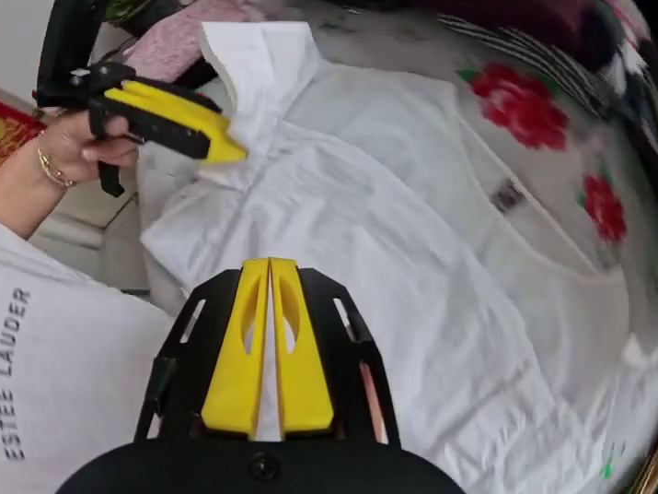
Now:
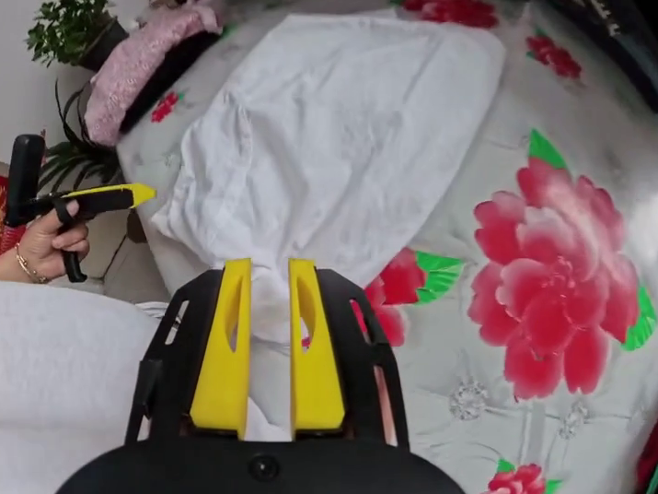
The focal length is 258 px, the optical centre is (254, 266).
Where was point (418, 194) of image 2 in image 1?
[396, 338]
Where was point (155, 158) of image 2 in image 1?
[165, 168]
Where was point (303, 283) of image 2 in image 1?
moved
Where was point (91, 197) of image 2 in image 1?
moved
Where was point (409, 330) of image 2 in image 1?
hidden
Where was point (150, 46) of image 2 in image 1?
[188, 41]
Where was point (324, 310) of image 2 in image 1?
moved
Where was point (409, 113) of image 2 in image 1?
[427, 243]
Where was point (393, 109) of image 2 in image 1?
[412, 232]
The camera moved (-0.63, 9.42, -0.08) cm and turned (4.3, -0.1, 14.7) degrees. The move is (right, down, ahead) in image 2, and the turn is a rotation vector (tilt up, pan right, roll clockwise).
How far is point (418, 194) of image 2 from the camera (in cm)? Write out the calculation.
In image 1: (396, 338)
Lens distortion: too large to triangulate
Depth ≈ 17.3 cm
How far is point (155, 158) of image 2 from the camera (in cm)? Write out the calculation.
In image 1: (165, 168)
Lens distortion: too large to triangulate
Depth ≈ 38.5 cm
